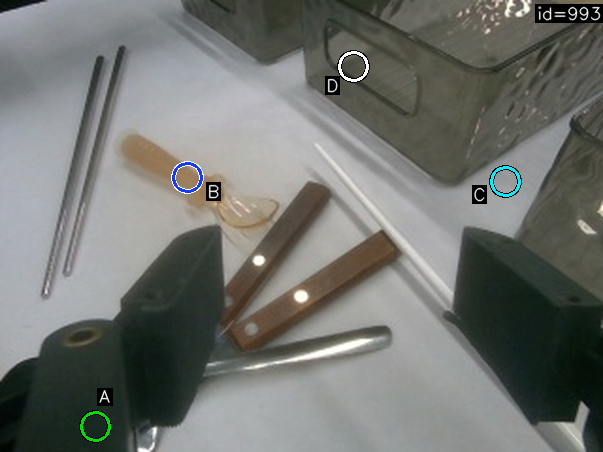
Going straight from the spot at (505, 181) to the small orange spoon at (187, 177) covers 19.3 cm.
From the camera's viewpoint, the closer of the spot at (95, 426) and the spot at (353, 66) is the spot at (95, 426).
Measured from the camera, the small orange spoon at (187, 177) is 25.2 cm away.
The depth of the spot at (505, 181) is 24.4 cm.
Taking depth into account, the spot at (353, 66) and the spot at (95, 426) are 24.9 cm apart.
